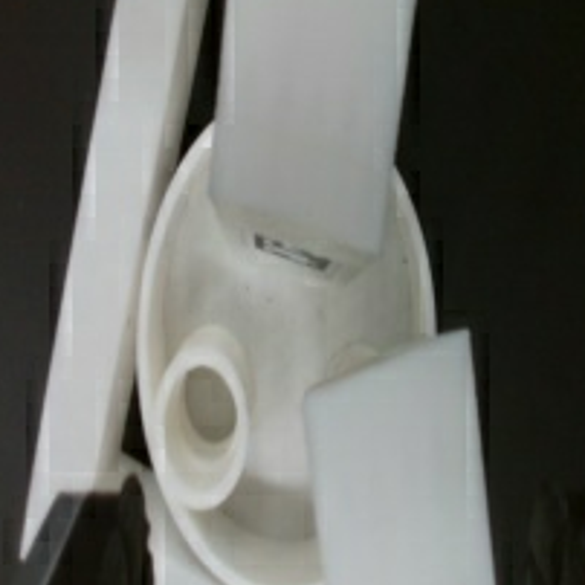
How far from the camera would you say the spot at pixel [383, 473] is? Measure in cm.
9.4 cm
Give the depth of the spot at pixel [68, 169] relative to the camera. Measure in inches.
7.0 in
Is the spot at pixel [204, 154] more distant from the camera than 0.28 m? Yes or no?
No
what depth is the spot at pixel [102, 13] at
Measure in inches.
6.8 in
